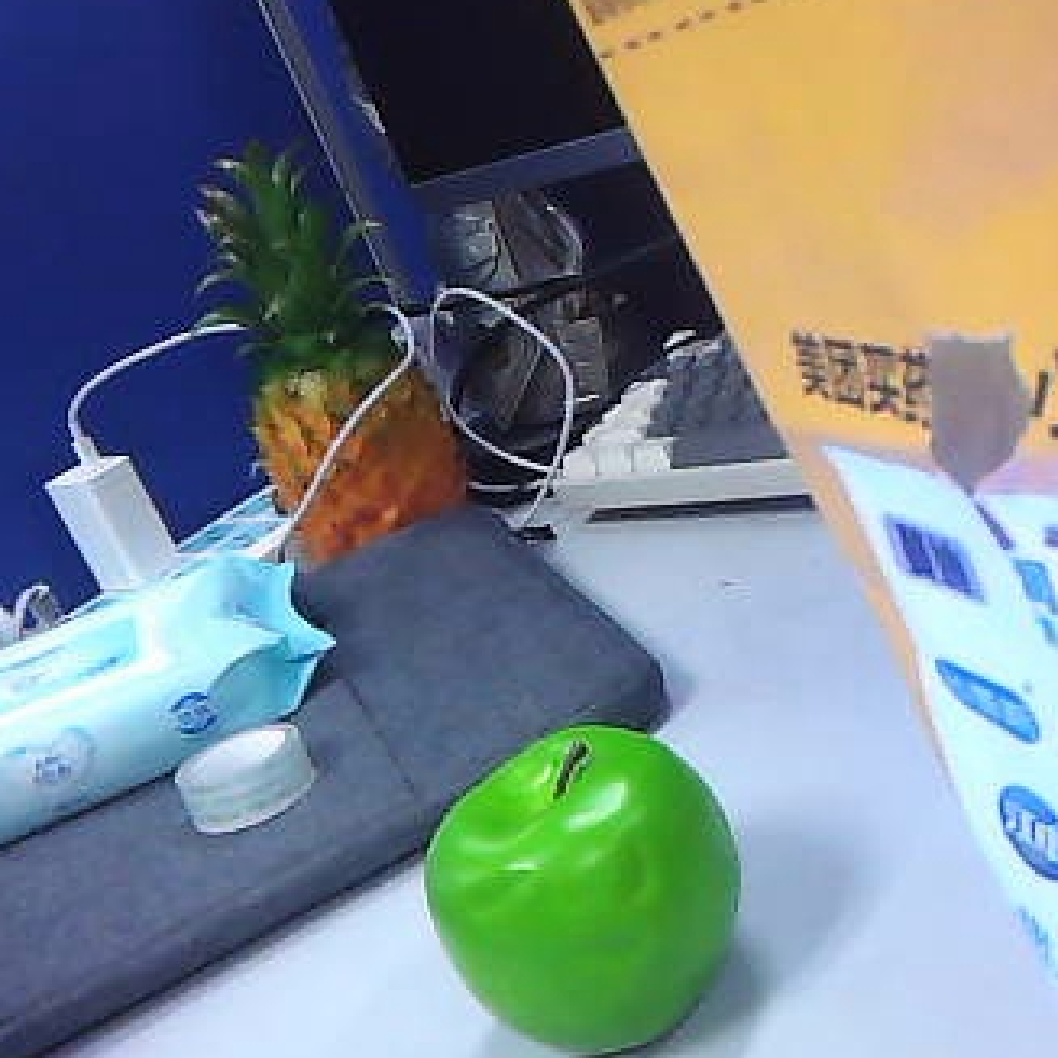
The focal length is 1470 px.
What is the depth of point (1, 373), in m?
0.797
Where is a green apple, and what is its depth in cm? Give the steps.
Position in the image: (587, 865)
Edges: (505, 762), (677, 1021)
Span in the image = sqrt((677 - 505)**2 + (1021 - 762)**2) = 311 px
True span ~ 8.1 cm
Depth = focal length * true span / span in the image = 1470 * 8.1 / 311 = 38.3 cm
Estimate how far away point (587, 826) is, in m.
0.365
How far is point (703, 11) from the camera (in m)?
0.147
